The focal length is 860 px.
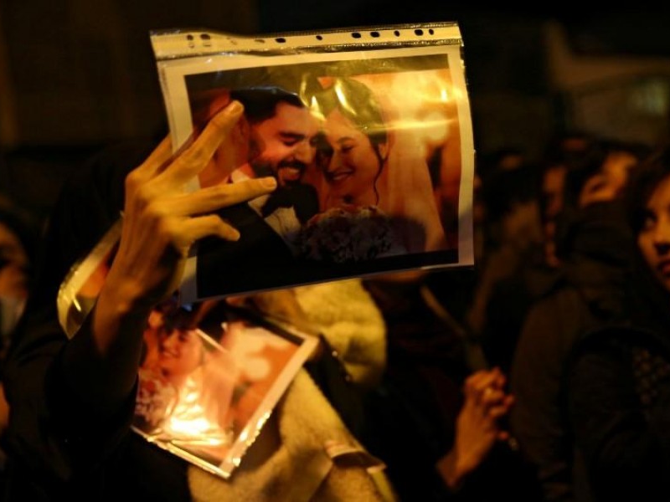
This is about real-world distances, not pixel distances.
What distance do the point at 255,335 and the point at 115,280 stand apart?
0.33 m

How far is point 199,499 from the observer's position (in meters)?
1.06

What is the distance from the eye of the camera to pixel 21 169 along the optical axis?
5.11 meters

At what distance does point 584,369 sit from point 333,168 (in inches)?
31.1

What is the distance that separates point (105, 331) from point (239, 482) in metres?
0.29

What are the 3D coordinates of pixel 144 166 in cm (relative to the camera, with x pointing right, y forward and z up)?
(-20, 90, 9)

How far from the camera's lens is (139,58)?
5426mm

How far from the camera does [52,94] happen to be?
17.3ft

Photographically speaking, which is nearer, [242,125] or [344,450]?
[242,125]

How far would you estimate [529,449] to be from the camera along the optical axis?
182 cm

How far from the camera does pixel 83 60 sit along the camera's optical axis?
17.5 feet

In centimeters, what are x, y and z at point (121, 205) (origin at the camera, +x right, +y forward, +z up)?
(-28, 113, 6)

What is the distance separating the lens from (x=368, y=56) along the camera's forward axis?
0.97 m

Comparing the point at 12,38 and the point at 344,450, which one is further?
the point at 12,38

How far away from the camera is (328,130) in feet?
3.09

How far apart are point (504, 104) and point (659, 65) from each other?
5.33 ft

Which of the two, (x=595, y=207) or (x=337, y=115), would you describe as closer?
(x=337, y=115)

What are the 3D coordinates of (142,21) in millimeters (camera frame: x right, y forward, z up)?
(-1172, 5234, 1403)

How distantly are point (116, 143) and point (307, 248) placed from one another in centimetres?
43

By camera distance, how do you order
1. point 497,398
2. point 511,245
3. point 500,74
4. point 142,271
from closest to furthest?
point 142,271, point 497,398, point 511,245, point 500,74

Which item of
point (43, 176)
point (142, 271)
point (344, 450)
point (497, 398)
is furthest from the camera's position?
point (43, 176)

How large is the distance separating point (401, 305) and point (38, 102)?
159 inches

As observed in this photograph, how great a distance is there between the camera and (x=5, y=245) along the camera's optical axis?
2.38 metres
